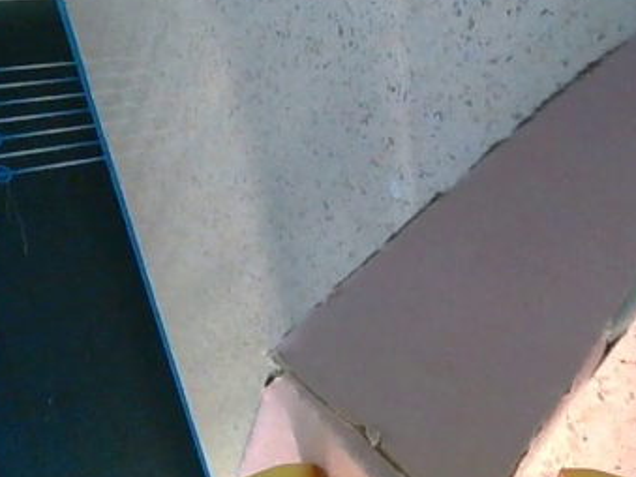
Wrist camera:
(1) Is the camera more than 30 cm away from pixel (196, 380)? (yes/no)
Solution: yes
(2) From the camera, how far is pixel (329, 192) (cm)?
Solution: About 35.1 cm.
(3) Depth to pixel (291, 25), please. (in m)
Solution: Maybe 0.347 m.
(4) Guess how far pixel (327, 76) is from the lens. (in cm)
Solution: About 32.7 cm from the camera.
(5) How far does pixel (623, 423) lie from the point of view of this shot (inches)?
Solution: Estimated at 8.4 in.
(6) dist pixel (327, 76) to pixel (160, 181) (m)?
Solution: Roughly 0.308 m in a straight line.
